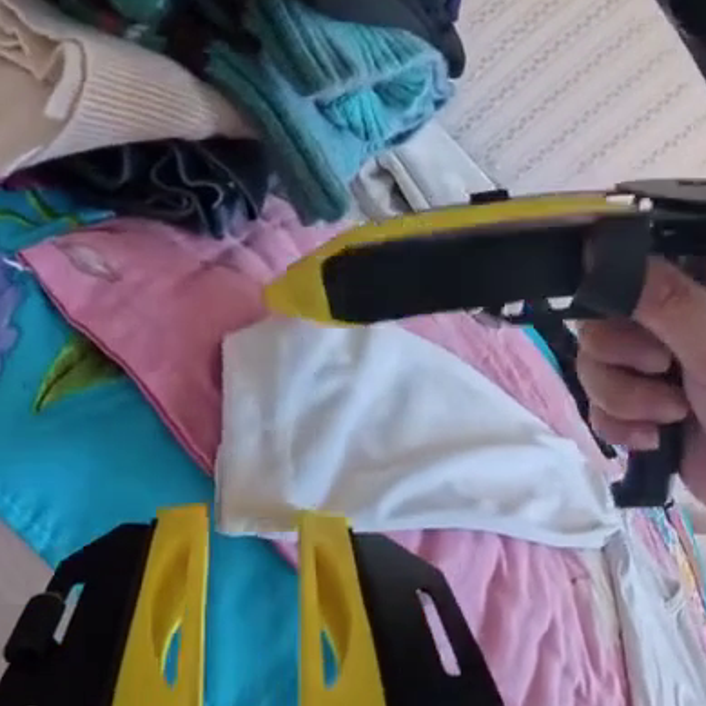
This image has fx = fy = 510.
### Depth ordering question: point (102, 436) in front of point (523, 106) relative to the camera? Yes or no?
yes

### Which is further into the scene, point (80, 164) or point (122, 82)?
point (80, 164)

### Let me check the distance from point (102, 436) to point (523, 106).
2.515 m

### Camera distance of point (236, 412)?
0.243 m

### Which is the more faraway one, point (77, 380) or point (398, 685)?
point (77, 380)

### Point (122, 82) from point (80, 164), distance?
0.089 m

